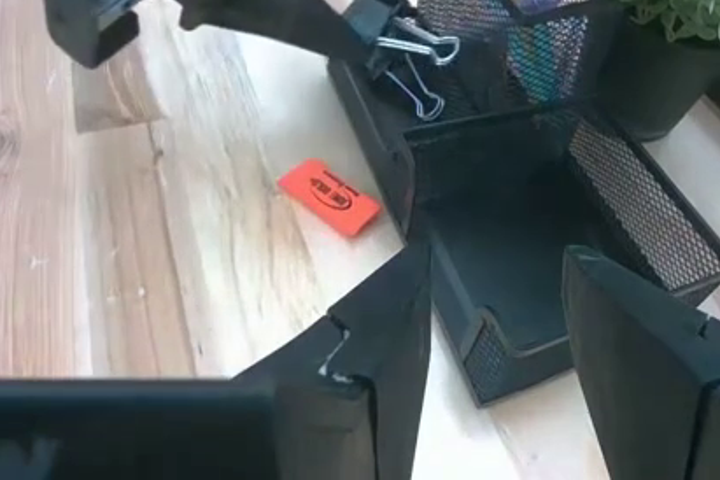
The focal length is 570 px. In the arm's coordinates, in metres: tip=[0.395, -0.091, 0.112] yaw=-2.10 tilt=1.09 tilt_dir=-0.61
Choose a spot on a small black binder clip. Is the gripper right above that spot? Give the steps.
Small black binder clip: at (403, 48)
Spot straight below the gripper: (418, 453)
Error right in the image ≈ -0.019 m
Error up in the image ≈ 0.175 m
Image right, in the arm's axes = (cos(yaw), sin(yaw)) = (cos(-2.10), sin(-2.10)) = (-0.505, -0.863)
Image up, in the arm's axes = (-sin(yaw), cos(yaw)) = (0.863, -0.505)
Move = error right * image right + error up * image up = -0.019 * (-0.505, -0.863) + 0.175 * (0.863, -0.505) = (0.161, -0.072) m
Target = tip + move = (0.395, -0.091) + (0.161, -0.072) = (0.556, -0.163) m
Distance to move = sqrt(0.161^2 + (-0.072)^2) = 0.176 m
Lined up (within 0.02 m)? 0.176 >= 0.02, so no
